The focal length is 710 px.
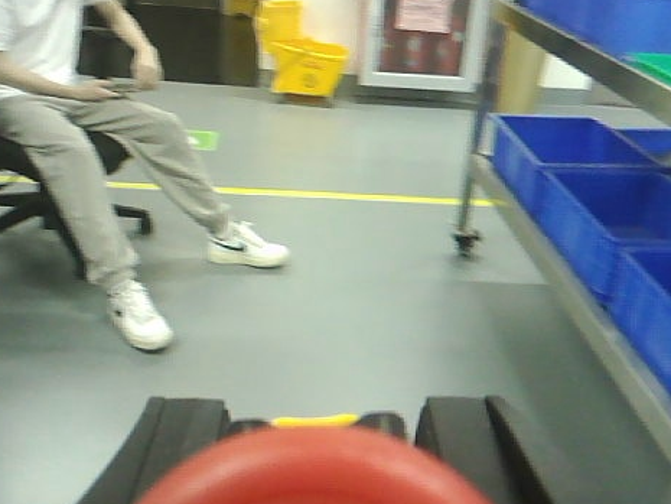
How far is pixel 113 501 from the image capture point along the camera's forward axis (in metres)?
0.09

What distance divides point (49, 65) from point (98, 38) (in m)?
0.25

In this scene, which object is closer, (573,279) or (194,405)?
(194,405)

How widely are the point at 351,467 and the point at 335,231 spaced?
8.781ft

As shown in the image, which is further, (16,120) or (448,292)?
(448,292)

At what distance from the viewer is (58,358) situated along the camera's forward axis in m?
1.89

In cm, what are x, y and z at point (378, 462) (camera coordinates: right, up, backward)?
(0.4, -2.1, -7.2)

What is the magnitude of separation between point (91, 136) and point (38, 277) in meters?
0.48

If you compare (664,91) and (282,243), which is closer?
(664,91)

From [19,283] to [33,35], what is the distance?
2.494ft

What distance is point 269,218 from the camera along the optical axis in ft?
9.19

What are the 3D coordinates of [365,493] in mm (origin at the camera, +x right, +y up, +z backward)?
(3, -24, -69)

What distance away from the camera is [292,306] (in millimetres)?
2221

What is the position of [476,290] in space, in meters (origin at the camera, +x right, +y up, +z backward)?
(0.480, -0.133, -2.427)

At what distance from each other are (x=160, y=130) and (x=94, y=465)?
1.11 meters

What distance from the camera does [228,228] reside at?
7.836 feet

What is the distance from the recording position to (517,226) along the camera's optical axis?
2.02 meters

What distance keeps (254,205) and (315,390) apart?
1.22 metres

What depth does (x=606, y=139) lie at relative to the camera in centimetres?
227.9

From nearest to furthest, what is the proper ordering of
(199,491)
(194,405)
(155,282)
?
(199,491) < (194,405) < (155,282)

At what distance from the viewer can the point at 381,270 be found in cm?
249.0

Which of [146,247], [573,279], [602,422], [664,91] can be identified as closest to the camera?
[664,91]

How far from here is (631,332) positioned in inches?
57.55
